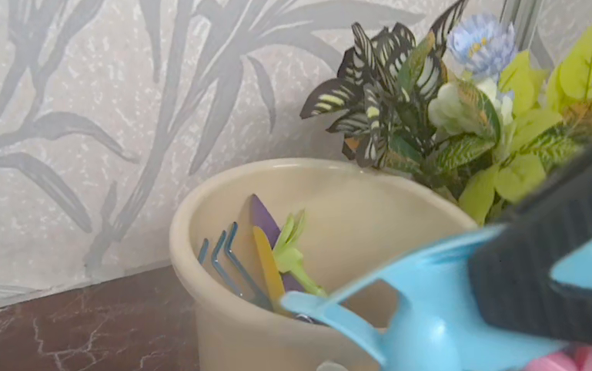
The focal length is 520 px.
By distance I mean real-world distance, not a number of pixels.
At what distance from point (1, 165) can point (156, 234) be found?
197 mm

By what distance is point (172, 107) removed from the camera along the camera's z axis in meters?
0.586

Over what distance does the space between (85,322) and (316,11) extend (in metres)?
0.425

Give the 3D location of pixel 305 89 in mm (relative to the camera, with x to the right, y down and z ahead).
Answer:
(7, -111, 675)

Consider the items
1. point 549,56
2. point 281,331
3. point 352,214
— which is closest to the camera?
point 281,331

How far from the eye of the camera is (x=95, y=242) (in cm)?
59.2

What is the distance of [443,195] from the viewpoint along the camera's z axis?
0.424 meters

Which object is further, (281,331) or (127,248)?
(127,248)

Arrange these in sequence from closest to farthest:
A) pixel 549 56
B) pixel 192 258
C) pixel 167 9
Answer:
1. pixel 192 258
2. pixel 167 9
3. pixel 549 56

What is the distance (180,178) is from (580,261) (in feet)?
1.811

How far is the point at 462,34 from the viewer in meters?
0.462

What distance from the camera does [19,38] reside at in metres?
0.476

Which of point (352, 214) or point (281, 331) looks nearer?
point (281, 331)

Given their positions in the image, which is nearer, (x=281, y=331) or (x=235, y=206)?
(x=281, y=331)

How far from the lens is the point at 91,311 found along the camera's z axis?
1.724 ft

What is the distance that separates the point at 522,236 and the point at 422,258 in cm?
2.1

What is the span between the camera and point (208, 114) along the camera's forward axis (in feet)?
2.015

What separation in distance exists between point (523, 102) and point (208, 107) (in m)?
0.326

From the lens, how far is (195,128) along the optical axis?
0.613 meters

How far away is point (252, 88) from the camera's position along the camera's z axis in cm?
63.4

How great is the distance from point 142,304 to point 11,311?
0.447 ft

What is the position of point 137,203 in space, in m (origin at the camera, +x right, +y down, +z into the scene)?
(-0.192, 0.021, 0.604)

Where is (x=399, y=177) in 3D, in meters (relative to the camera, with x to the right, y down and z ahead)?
(0.083, -0.004, 0.446)
